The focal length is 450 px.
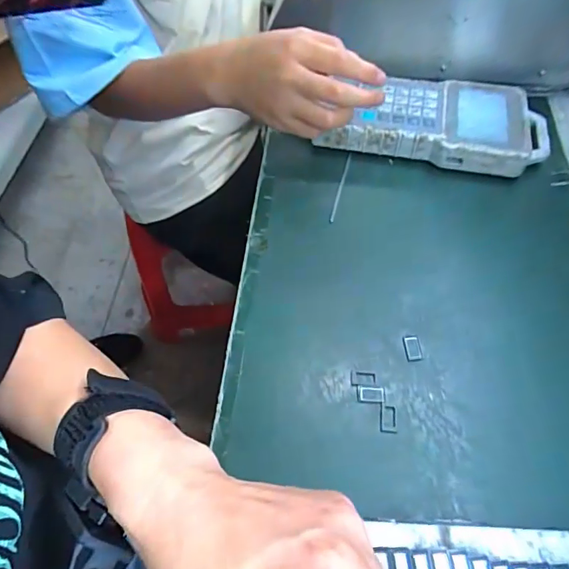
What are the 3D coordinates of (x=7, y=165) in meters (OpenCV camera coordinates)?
(-0.801, -0.342, 1.287)

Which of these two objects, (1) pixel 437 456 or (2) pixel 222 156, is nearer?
(1) pixel 437 456

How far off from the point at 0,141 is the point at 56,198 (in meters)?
0.207

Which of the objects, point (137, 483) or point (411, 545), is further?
point (411, 545)

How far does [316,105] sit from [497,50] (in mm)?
245

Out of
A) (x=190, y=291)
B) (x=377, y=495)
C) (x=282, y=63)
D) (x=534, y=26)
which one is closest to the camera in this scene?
(x=377, y=495)

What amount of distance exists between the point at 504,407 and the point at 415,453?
7.4 centimetres

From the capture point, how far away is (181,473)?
0.202 metres

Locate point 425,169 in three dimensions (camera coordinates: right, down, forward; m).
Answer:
(0.140, -0.115, 0.443)

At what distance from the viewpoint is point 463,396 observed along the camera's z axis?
325mm

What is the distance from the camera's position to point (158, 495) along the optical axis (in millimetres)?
195

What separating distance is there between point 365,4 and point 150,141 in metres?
0.331

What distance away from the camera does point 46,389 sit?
10.36 inches

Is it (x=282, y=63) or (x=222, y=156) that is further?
(x=222, y=156)

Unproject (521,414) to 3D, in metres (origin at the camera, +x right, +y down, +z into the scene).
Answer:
(0.169, 0.092, 0.317)

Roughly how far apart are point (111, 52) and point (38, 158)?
969 mm

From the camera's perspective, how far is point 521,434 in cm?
30.8

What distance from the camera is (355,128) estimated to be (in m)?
0.426

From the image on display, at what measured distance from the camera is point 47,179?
4.304ft

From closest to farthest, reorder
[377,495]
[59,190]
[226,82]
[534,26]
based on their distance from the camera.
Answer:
[377,495] < [226,82] < [534,26] < [59,190]

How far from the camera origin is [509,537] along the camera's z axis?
26.4 centimetres

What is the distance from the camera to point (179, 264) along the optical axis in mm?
1224

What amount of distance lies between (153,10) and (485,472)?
0.573m
